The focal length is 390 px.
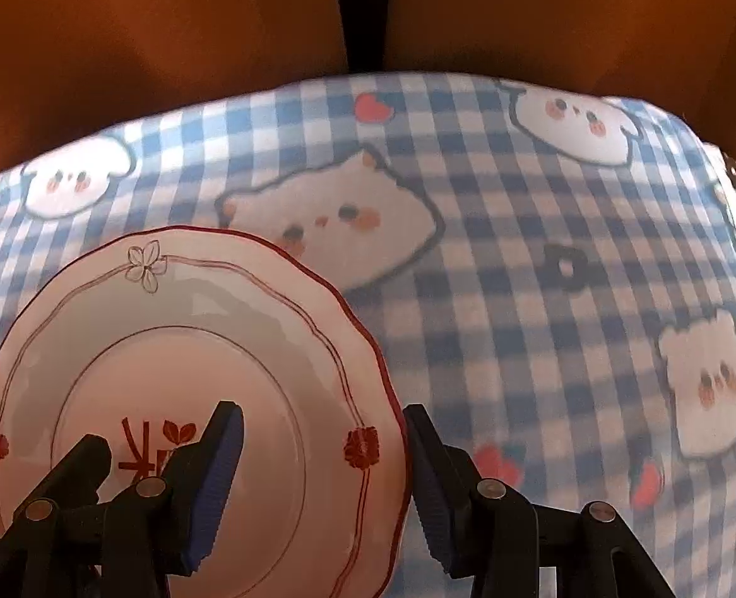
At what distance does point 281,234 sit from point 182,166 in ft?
0.276

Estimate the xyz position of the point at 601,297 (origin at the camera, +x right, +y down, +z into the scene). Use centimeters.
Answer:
(11.2, -0.2, 16.2)

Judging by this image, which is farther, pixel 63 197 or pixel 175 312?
pixel 63 197

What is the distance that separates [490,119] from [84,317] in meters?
0.225

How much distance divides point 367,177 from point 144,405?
0.475ft

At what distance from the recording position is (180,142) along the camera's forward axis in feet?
0.643

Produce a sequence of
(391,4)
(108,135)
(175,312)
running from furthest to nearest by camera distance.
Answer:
(108,135) → (391,4) → (175,312)

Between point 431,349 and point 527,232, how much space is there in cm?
7.9

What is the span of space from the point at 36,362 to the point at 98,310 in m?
0.035

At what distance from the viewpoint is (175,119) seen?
0.197m

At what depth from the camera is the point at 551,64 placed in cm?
21.0

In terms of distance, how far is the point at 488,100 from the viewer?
7.93 inches

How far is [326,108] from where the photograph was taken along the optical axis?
19.8 cm

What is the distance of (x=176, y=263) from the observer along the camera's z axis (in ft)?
0.412

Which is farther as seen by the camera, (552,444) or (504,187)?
(504,187)

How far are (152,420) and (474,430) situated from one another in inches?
4.64

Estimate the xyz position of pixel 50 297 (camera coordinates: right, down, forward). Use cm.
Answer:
(-12.1, -0.2, 11.3)

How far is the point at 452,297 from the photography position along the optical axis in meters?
0.160

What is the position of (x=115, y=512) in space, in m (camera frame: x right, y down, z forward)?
(-0.047, 0.041, 0.054)

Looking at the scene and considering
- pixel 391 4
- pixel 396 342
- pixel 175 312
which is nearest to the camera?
pixel 175 312

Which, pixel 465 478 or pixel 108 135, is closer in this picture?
pixel 465 478

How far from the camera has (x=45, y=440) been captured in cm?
10.5

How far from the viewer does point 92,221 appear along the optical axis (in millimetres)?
179
